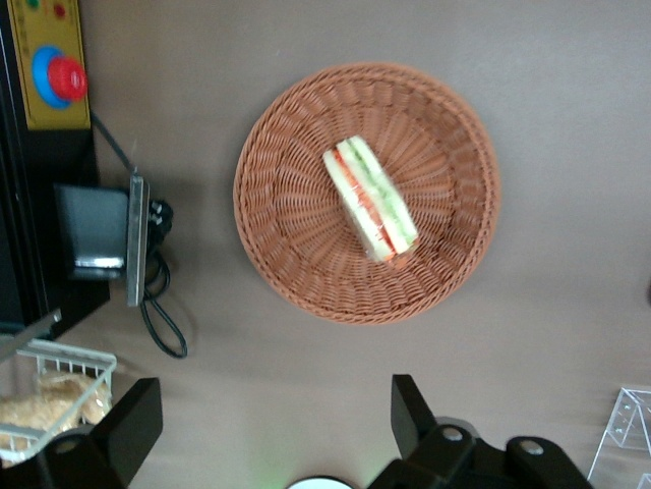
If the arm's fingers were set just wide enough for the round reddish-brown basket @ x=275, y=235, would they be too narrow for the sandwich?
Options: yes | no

no

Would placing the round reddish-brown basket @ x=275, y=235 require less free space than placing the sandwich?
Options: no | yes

no

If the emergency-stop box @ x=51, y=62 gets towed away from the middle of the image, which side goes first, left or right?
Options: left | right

left

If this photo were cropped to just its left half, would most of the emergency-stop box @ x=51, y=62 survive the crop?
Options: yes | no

yes

